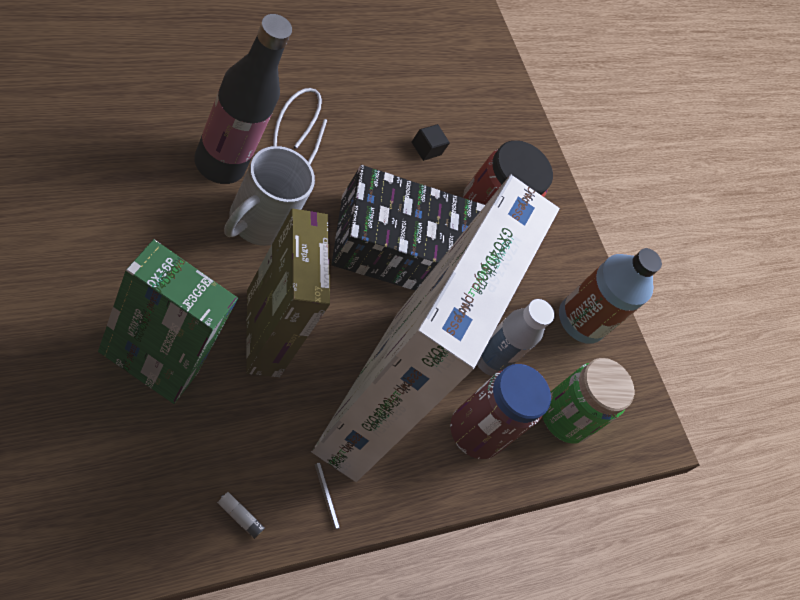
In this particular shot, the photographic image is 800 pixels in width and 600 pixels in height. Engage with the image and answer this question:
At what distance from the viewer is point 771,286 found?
261.1cm

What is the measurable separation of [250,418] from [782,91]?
2387 mm

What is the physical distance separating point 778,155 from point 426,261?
6.488ft

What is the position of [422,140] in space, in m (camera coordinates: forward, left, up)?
(1.321, -0.028, 0.197)

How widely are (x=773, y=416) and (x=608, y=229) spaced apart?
56.1 centimetres

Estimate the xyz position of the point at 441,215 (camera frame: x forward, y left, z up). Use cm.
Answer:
(121.7, -4.7, 9.6)

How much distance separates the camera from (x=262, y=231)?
1.161m

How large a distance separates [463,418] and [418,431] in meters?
0.053

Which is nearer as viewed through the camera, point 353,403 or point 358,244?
point 353,403

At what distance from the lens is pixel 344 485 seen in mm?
1087

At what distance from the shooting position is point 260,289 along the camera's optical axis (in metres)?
1.093

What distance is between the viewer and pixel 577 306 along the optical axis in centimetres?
126.4

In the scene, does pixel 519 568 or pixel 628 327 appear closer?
pixel 628 327

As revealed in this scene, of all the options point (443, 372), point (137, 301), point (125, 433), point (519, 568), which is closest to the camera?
point (443, 372)

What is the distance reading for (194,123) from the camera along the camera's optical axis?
1.230 meters

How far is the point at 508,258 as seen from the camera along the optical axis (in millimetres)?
935

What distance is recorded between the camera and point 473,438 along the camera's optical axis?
3.694 feet
